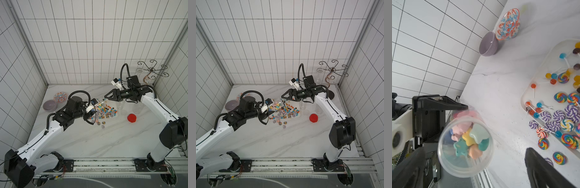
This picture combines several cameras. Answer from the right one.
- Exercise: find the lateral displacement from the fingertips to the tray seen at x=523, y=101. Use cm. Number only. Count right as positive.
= 16.4
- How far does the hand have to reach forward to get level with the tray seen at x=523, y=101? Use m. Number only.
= 0.259
